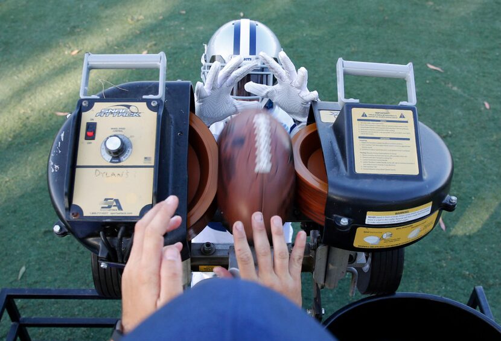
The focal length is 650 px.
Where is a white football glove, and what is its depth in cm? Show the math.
Location: (286, 87)
Edge pixels: (259, 54), (308, 113)
Size in pixels = √((308 − 259)² + (113 − 54)²) = 77 px
Real size ≈ 20.2 cm
Depth = focal length × real size / size in pixels = 650 × 20.2 / 77 = 170.5 cm
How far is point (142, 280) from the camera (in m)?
1.09
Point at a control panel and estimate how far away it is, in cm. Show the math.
Location: (114, 160)
Edge pixels: (104, 216), (125, 103)
Size in pixels = √((125 − 104)² + (216 − 103)²) = 115 px
Real size ≈ 23.1 cm
Depth = focal length × real size / size in pixels = 650 × 23.1 / 115 = 130.6 cm
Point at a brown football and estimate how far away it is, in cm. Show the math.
Location: (255, 169)
Edge pixels: (251, 242), (256, 110)
Size in pixels = √((256 − 251)² + (242 − 110)²) = 132 px
Real size ≈ 25.3 cm
Depth = focal length × real size / size in pixels = 650 × 25.3 / 132 = 124.6 cm
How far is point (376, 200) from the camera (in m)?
1.28
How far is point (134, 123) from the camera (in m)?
1.34
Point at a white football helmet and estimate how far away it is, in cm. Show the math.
Location: (244, 47)
Edge pixels: (215, 31), (275, 79)
Size in pixels = √((275 − 215)² + (79 − 31)²) = 77 px
Real size ≈ 25.5 cm
Depth = focal length × real size / size in pixels = 650 × 25.5 / 77 = 215.3 cm
